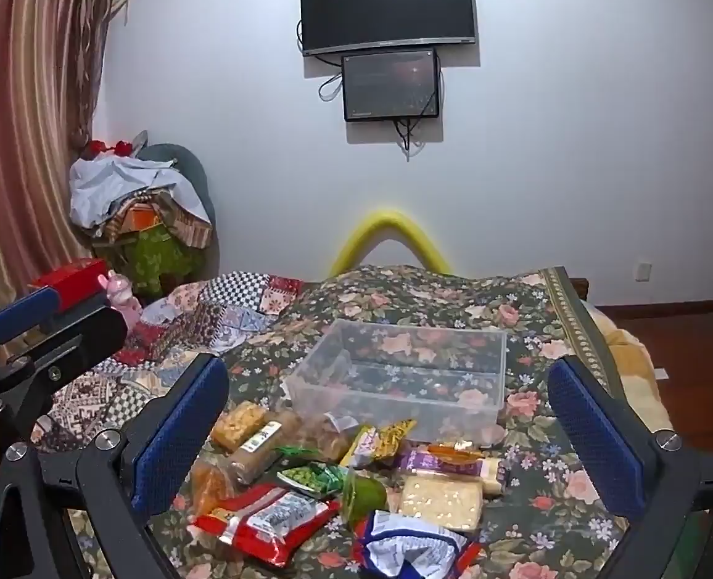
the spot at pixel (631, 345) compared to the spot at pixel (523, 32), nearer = The spot at pixel (631, 345).
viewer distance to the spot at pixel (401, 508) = 30.5 cm.
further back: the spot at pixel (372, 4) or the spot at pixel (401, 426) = The spot at pixel (372, 4).
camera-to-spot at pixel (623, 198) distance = 136.3 cm.
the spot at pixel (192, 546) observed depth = 29.5 cm.
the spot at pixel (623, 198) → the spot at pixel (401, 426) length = 158.5 cm.
